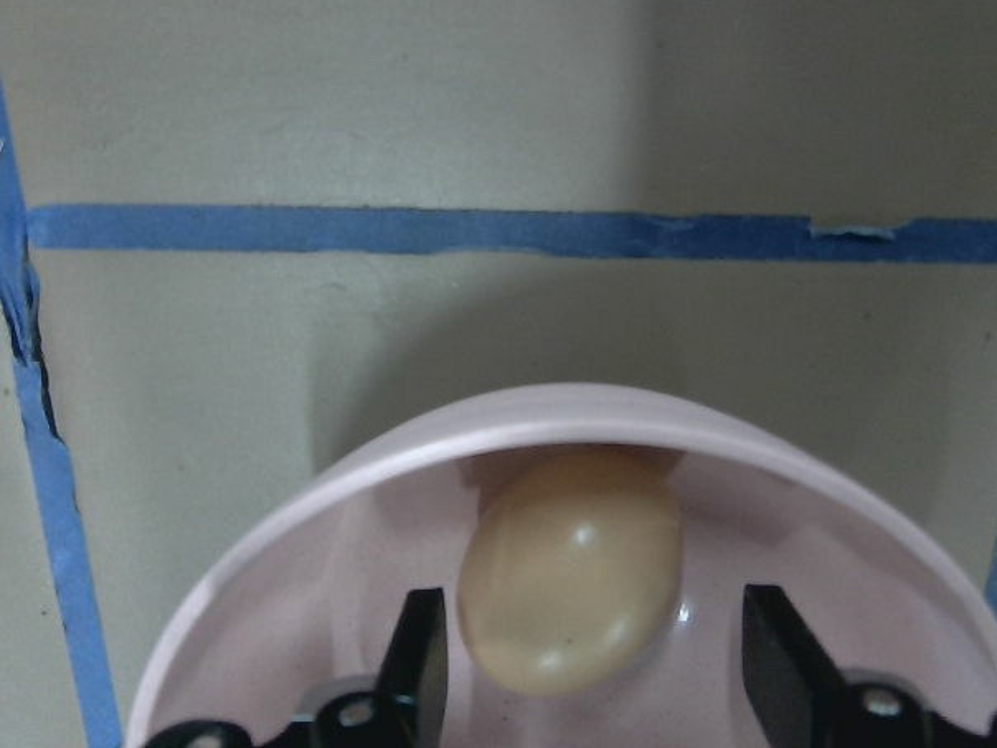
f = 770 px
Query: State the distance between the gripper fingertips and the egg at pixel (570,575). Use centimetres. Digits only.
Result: 1.7
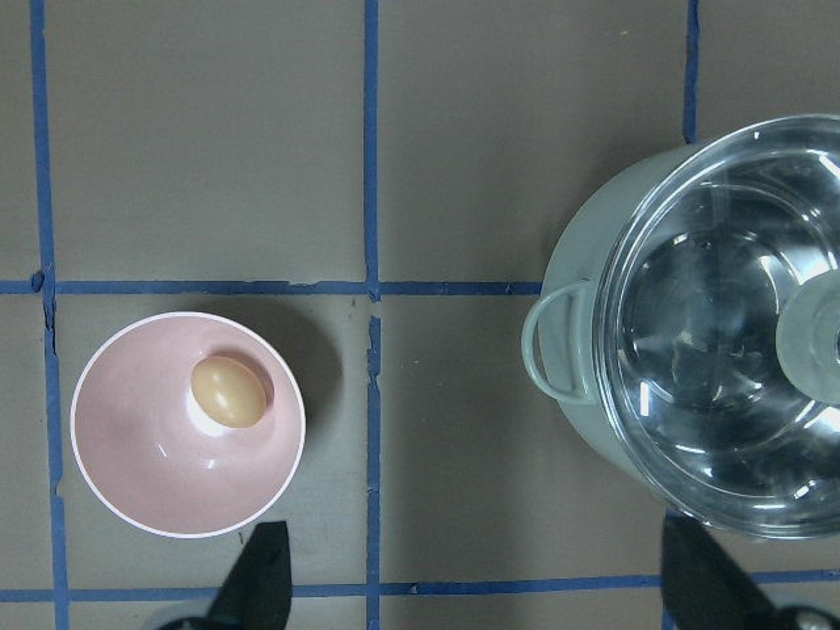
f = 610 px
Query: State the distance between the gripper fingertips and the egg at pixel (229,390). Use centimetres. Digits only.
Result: 30.3
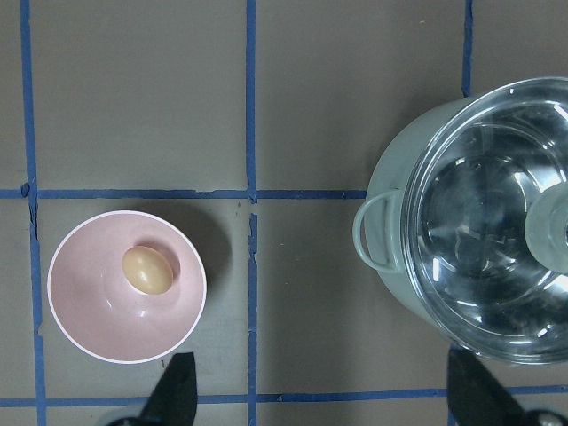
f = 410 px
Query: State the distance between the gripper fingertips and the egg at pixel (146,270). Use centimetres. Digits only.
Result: 30.5
